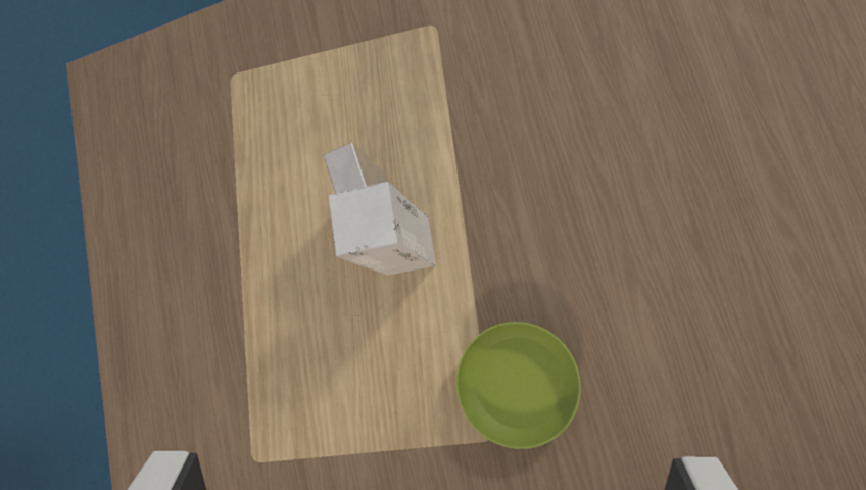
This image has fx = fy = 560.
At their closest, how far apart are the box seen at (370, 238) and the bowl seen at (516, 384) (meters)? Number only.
0.07
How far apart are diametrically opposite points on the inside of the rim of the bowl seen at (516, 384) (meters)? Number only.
0.10
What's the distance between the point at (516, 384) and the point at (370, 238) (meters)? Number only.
0.18
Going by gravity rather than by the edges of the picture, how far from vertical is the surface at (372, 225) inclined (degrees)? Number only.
90
